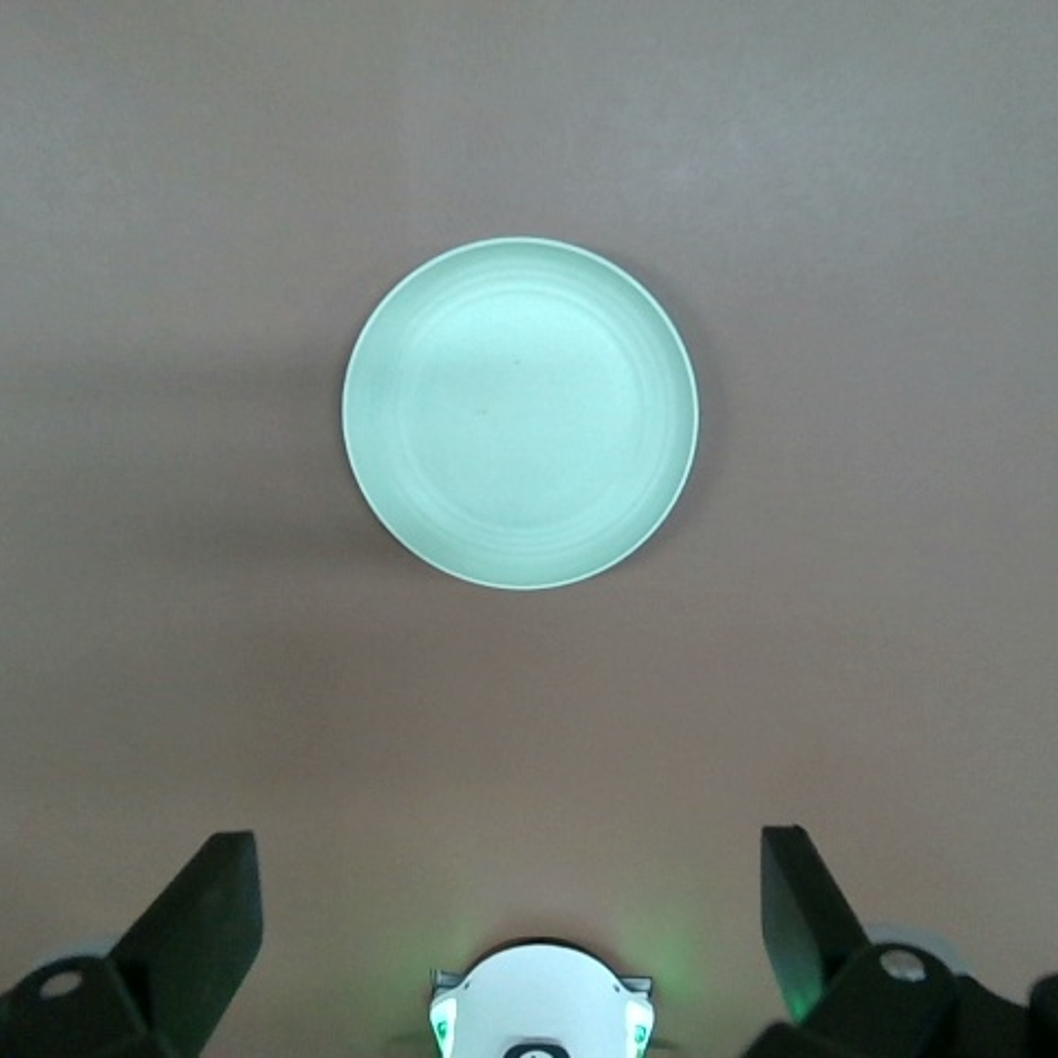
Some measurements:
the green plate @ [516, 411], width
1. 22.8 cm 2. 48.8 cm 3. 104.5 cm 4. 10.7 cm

1

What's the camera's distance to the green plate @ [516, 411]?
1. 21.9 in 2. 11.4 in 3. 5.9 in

1

